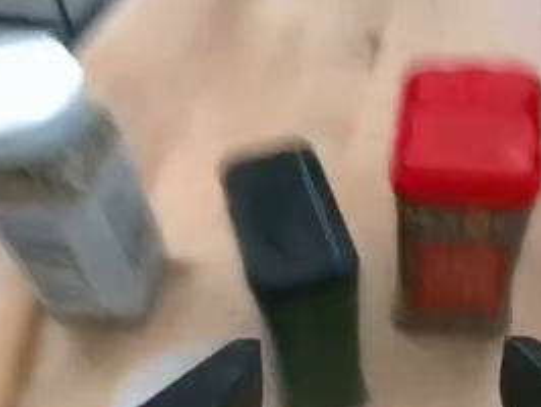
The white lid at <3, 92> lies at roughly 7.6 inches from the camera.
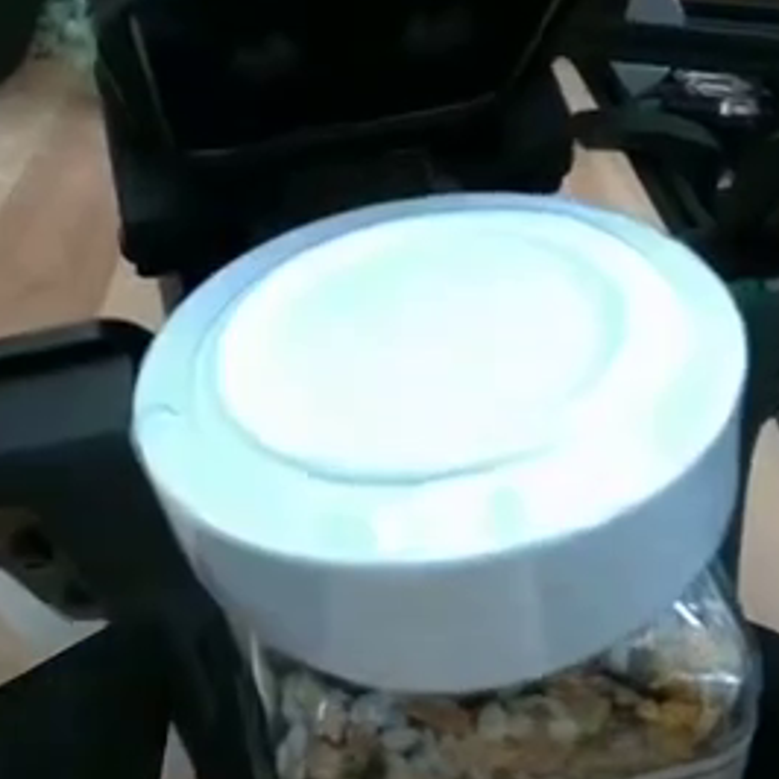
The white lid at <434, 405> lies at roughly 2.5 inches from the camera.
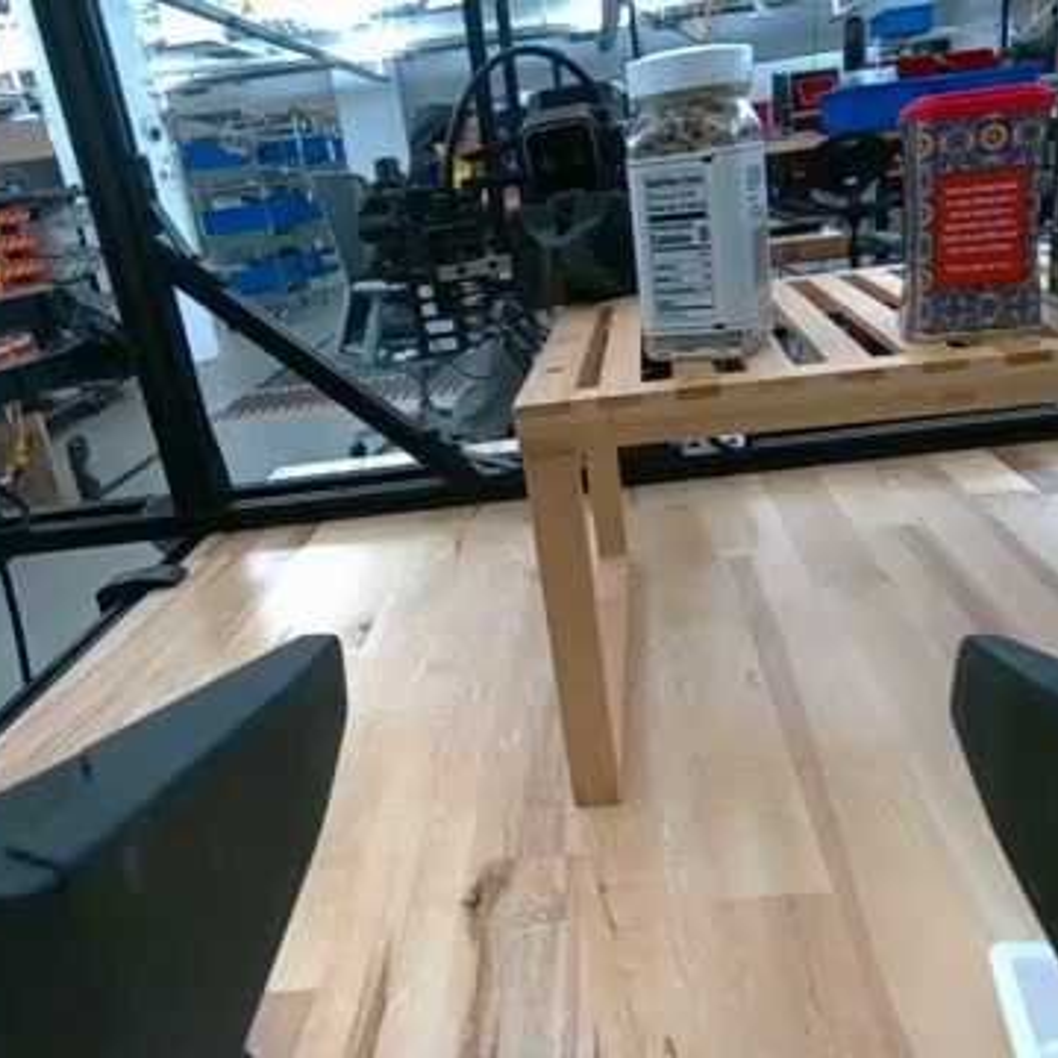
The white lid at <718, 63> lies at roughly 12.9 inches from the camera.
